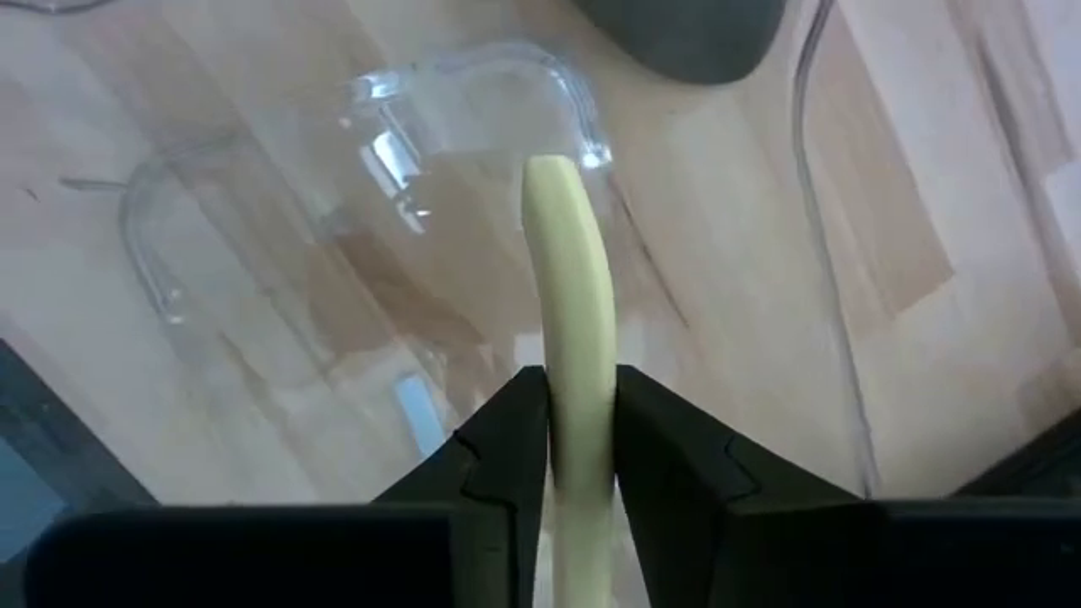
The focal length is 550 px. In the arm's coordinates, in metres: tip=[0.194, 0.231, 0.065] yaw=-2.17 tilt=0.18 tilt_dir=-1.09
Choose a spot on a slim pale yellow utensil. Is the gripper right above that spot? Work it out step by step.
Slim pale yellow utensil: pixel (568, 304)
Where the gripper would land: (590, 394)
Gap right in the picture ~ -0.007 m
Gap up in the picture ~ 0.022 m
Picture right, in the arm's axes = (cos(yaw), sin(yaw)) = (cos(-2.17), sin(-2.17)) = (-0.564, -0.826)
Picture up, in the arm's axes = (-sin(yaw), cos(yaw)) = (0.826, -0.564)
Move = gap right * picture right + gap up * picture up = -0.007 * (-0.564, -0.826) + 0.022 * (0.826, -0.564) = (0.022, -0.007) m
New position = tip + move = (0.194, 0.231) + (0.022, -0.007) = (0.216, 0.224) m
Length of the move = sqrt(0.022**2 + (-0.007)**2) = 0.023 m
Lined up (within 0.02 m)? 0.023 >= 0.02, so no
